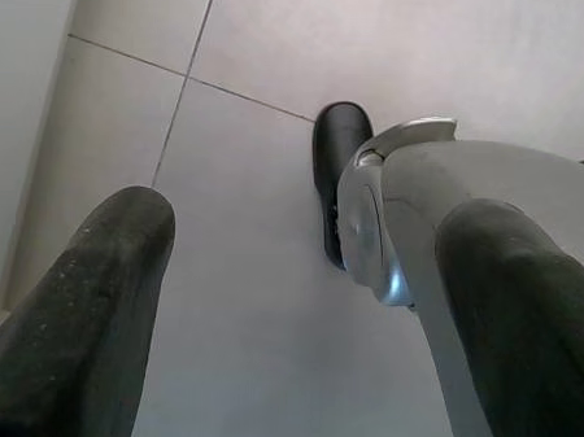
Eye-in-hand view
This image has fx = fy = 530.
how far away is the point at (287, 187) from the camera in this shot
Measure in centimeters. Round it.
63 centimeters.
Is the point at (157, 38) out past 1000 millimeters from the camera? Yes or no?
No.
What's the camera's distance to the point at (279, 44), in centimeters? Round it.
59 centimeters.
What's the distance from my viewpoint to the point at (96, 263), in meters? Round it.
0.07 meters.
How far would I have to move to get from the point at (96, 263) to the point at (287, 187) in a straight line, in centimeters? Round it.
56 centimeters.
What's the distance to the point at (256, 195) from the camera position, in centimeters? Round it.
63 centimeters.
